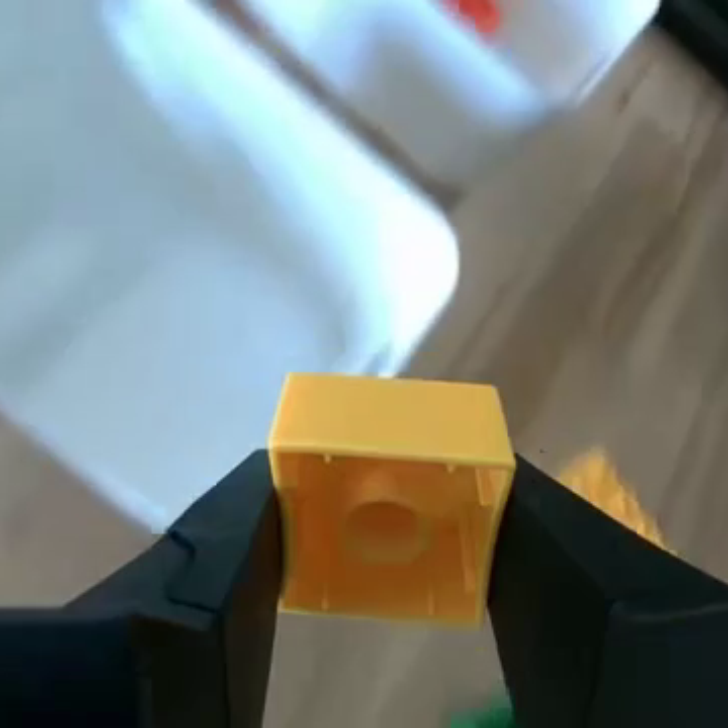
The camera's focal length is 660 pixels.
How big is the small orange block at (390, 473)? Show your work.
Real span ≈ 3.5 cm
Endpoints: (380, 615), (397, 381)
Span in pixels = √((397 - 380)² + (615 - 381)²) = 235 px
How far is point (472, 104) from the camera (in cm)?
29.0
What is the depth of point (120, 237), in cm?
26.9
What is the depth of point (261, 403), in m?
0.27
